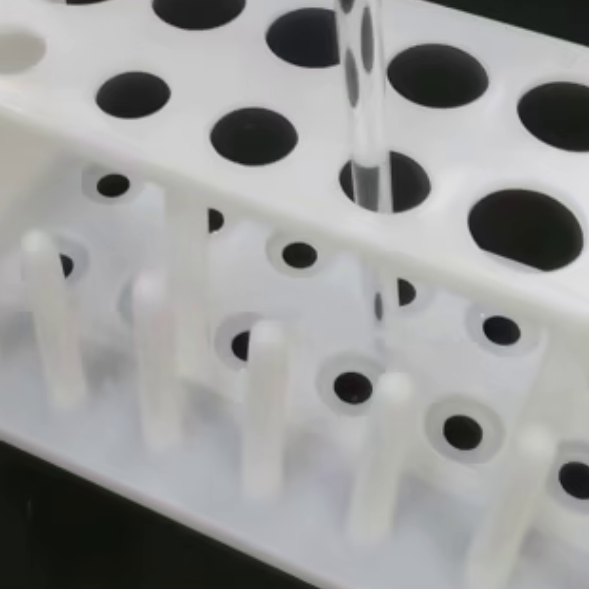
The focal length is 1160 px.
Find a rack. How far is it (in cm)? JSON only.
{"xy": [166, 179], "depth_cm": 23.4}
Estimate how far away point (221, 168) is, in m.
0.229
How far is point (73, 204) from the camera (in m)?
0.332
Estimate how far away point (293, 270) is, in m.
0.316
